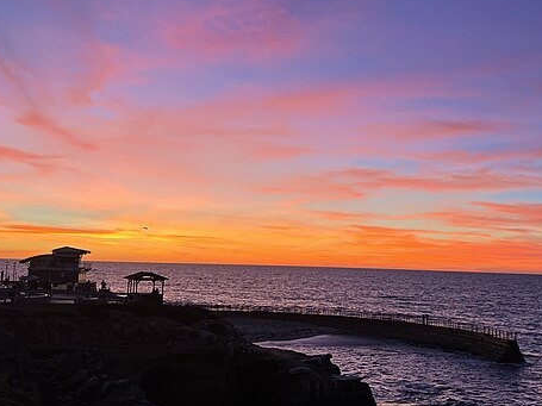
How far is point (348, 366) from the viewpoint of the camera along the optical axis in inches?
2713

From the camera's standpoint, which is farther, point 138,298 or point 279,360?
point 138,298

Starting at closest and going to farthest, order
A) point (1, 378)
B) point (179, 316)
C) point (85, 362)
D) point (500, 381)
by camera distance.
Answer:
1. point (1, 378)
2. point (85, 362)
3. point (179, 316)
4. point (500, 381)

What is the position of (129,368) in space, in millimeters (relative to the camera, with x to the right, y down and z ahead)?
(-8874, 10479, 41786)

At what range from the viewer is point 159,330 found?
45.2 m

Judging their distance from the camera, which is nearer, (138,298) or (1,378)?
(1,378)

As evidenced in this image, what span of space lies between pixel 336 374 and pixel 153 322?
47.0 ft

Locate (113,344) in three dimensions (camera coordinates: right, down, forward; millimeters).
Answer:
(-10412, 9475, 44180)

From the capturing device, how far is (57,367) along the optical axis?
40826 mm

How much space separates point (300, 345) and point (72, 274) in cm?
2955

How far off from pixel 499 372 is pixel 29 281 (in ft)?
163

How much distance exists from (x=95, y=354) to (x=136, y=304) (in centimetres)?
903

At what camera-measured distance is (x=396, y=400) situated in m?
52.4

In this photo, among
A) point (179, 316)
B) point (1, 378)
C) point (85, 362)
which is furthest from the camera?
point (179, 316)

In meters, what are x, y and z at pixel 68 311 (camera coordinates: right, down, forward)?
(-14.45, 7.78, 47.72)

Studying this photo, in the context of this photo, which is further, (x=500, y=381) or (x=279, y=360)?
(x=500, y=381)

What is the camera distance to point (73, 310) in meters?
47.9

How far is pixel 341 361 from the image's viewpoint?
71.7m

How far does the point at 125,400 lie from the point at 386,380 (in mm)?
32400

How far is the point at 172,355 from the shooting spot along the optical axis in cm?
4301

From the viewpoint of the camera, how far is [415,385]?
59921 millimetres

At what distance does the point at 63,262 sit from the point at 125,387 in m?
32.6

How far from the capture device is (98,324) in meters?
46.4
